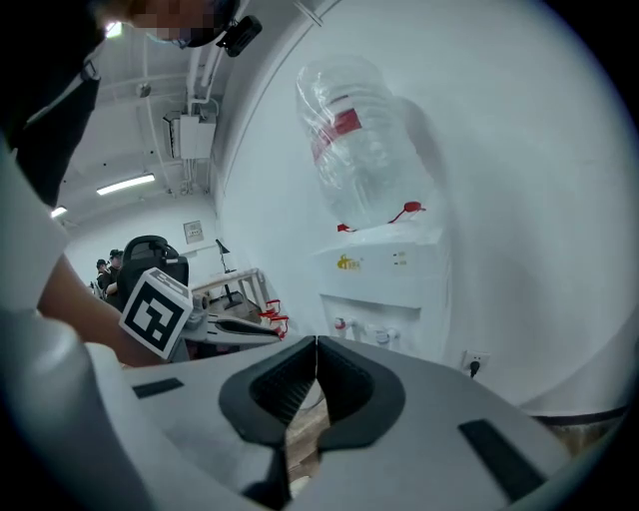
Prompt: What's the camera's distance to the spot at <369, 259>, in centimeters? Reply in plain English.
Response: Somewhere near 23.6 centimeters.

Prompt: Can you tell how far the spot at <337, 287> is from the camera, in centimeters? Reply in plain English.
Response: The camera is 30.7 centimeters from the spot at <337, 287>.

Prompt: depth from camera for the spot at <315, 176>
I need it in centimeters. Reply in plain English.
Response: Approximately 65.5 centimeters.

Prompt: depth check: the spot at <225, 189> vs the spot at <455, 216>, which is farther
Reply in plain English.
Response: The spot at <225, 189>, it's more distant.

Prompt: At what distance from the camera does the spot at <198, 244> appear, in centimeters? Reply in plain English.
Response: I'd say 284.3 centimeters.

